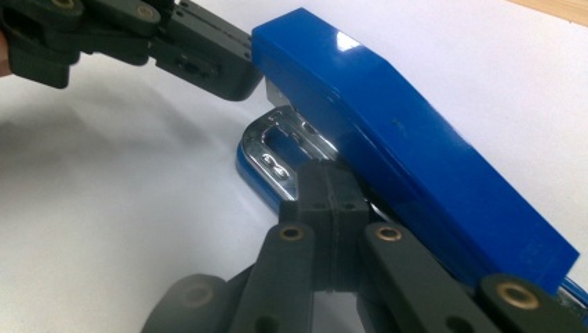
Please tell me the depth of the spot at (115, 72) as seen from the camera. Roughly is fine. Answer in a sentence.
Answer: It's roughly 18 cm from the lens.
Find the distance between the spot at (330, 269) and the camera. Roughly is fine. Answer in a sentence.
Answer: It's 7 cm away.
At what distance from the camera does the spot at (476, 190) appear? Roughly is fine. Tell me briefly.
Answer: Around 8 cm.
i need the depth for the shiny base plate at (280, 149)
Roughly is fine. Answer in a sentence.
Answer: The camera is 12 cm from the shiny base plate at (280, 149).
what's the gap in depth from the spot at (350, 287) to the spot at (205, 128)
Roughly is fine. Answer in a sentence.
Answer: The spot at (205, 128) is farther by 8 cm.
